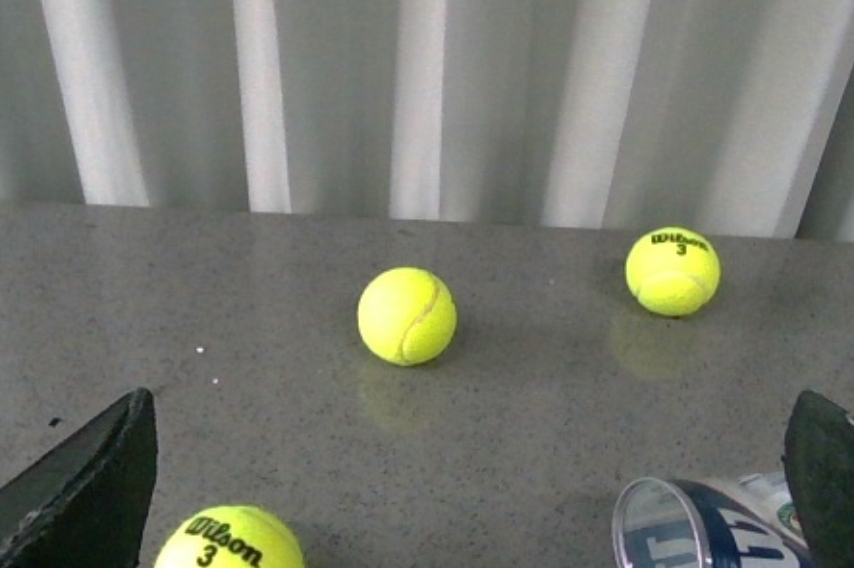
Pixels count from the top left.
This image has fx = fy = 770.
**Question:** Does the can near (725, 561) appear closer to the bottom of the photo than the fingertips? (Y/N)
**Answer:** Y.

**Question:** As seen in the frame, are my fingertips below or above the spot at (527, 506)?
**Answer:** Above.

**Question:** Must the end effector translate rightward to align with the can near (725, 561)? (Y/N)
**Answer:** Y.

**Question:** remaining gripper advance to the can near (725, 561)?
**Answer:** 13.5cm.

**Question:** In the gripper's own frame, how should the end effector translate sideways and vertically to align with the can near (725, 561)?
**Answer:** 12.9cm to the right, 19.7cm down.

